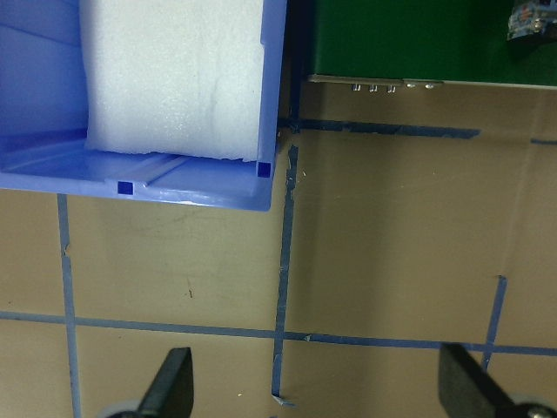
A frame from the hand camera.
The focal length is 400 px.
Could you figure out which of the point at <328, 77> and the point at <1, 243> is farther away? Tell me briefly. That would be the point at <1, 243>.
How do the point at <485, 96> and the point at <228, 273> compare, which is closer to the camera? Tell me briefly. Going with the point at <485, 96>.
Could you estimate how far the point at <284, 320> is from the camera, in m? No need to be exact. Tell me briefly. Approximately 0.46m.
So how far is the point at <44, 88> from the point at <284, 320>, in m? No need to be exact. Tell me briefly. Approximately 0.33m.
